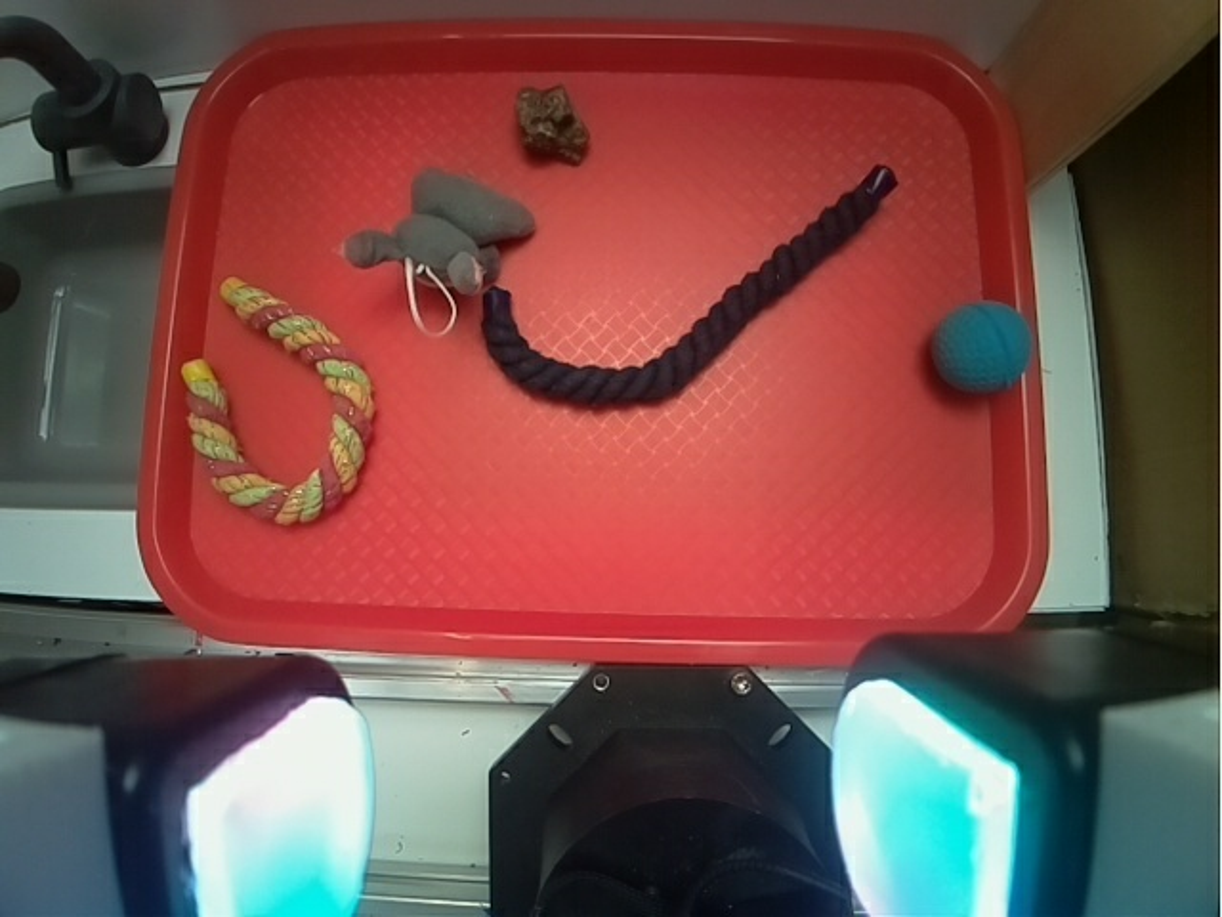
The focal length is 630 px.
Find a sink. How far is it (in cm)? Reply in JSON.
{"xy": [67, 383], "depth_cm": 29.7}
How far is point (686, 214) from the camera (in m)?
0.297
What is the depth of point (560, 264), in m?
0.295
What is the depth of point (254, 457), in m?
0.288
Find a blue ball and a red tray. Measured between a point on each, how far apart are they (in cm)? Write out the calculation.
Blue ball: at (980, 348), depth ≈ 25.5 cm
Red tray: at (590, 572), depth ≈ 28.1 cm
Difference across the image ≈ 18.8 cm
Depth difference = 28.1 - 25.5 = 2.6 cm
Distance = √(difference across the image² + depth difference²) = √(18.8² + 2.6²) = 19.0 cm
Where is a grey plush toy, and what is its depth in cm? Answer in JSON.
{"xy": [445, 226], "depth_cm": 26.4}
